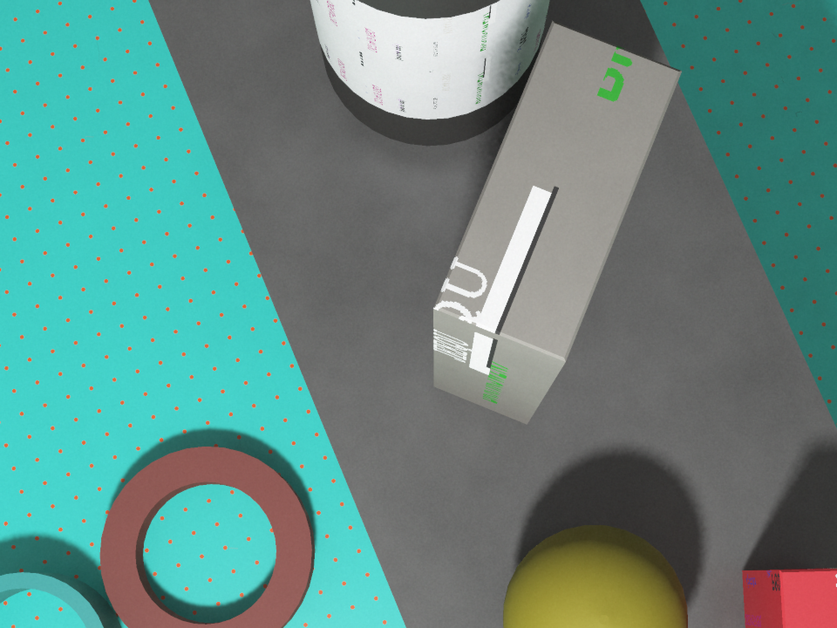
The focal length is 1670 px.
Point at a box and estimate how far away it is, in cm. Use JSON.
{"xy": [547, 221], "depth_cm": 46.3}
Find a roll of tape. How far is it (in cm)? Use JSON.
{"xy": [176, 480], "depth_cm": 90.7}
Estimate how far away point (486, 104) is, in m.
0.629
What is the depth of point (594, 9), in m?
0.677
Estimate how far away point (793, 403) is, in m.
0.652
